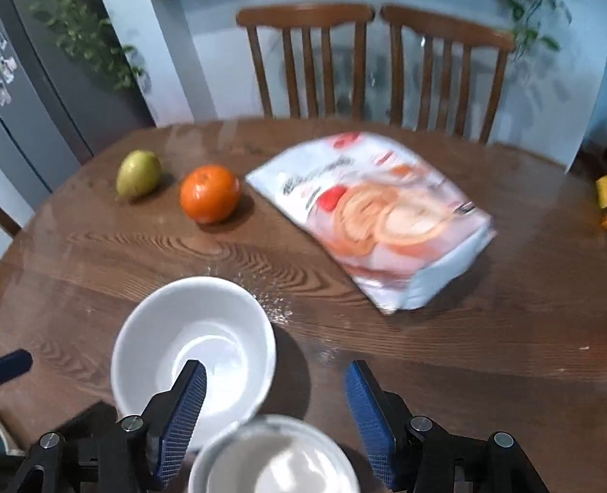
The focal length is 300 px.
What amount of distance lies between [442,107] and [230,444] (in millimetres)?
1085

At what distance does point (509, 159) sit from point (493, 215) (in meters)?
0.14

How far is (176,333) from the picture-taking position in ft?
0.69

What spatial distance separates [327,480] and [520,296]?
0.23m

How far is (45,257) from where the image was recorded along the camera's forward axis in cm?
31.3

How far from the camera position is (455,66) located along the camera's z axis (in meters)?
0.77

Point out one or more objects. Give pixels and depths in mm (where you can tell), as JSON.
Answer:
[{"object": "small bowl", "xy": [279, 489]}, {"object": "white bowl", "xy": [194, 344], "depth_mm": 212}]

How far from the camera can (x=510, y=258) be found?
24.7 cm

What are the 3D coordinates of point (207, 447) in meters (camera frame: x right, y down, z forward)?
(-0.046, 0.099, 0.118)

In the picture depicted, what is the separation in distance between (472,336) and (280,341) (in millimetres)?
155

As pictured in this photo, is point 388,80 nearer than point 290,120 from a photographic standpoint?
No

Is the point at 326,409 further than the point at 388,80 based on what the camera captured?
No

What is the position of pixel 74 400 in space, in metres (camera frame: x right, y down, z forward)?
(-0.210, 0.135, 0.187)

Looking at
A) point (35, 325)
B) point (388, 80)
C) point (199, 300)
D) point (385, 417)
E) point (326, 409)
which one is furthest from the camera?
point (388, 80)

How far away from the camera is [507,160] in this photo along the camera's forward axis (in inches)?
13.54

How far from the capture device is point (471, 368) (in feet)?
0.62

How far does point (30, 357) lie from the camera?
0.445 ft

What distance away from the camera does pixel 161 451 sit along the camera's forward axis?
0.192 feet
